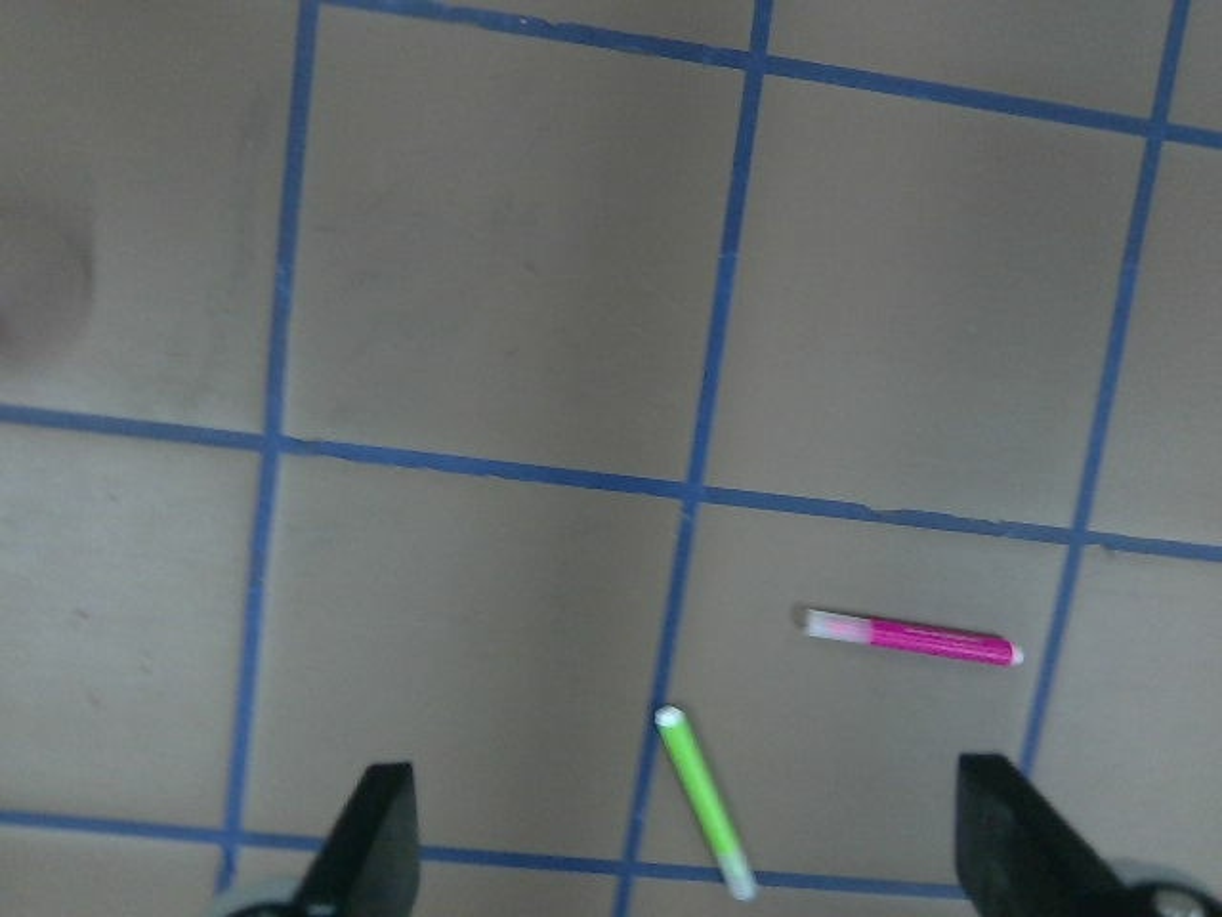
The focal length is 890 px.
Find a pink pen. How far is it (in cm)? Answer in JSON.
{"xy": [833, 625], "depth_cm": 52.8}
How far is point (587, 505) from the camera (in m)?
0.51
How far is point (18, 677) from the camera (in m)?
0.50
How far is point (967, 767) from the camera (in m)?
0.14
